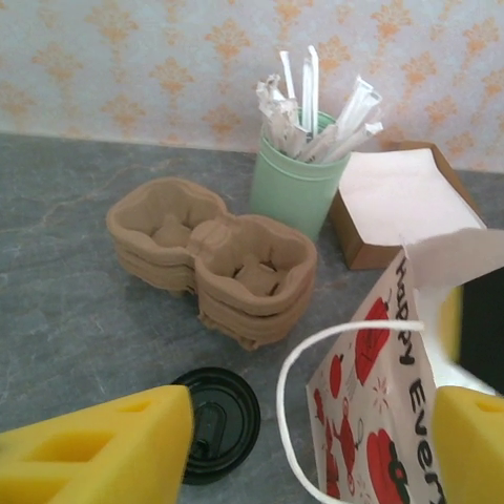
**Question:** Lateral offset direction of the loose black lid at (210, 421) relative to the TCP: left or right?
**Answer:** Left, as far as I can tell.

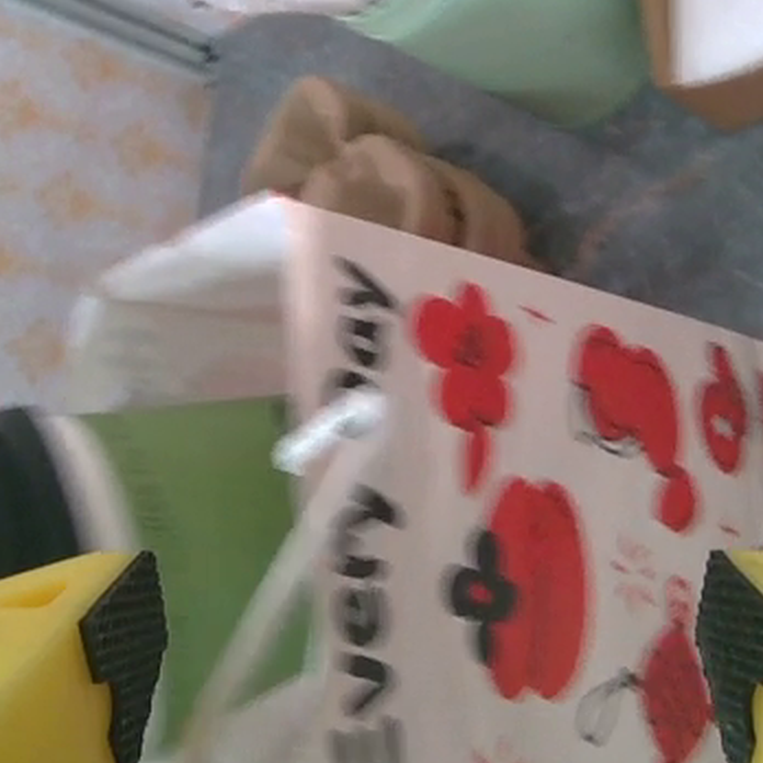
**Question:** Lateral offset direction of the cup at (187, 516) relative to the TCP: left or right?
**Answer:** Left, as far as I can tell.

